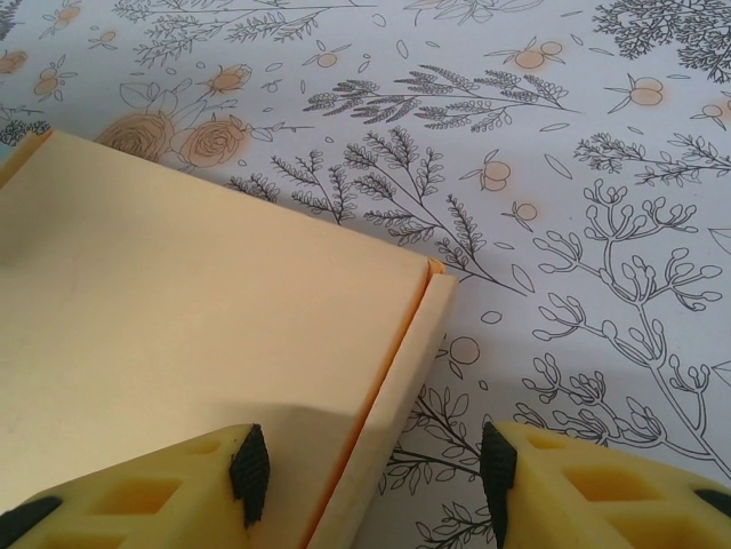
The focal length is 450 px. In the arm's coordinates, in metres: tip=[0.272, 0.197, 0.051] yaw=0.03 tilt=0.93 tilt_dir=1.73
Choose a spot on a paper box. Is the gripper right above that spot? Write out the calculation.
Paper box: at (176, 308)
Going straight down, the gripper lands at: (375, 445)
Offset right in the image ≈ -0.050 m
Offset up in the image ≈ 0.035 m
Image right, in the arm's axes = (cos(yaw), sin(yaw)) = (cos(0.03), sin(0.03)) = (1.000, 0.030)
Image up, in the arm's axes = (-sin(yaw), cos(yaw)) = (-0.030, 1.000)
Move = offset right × image right + offset up × image up = -0.050 × (1.000, 0.030) + 0.035 × (-0.030, 1.000) = (-0.051, 0.034) m
Target = tip + move = (0.272, 0.197) + (-0.051, 0.034) = (0.221, 0.231) m
Distance to move = √((-0.051)² + 0.034²) = 0.061 m
Lined up (within 0.02 m)? 0.061 ≥ 0.02, so no
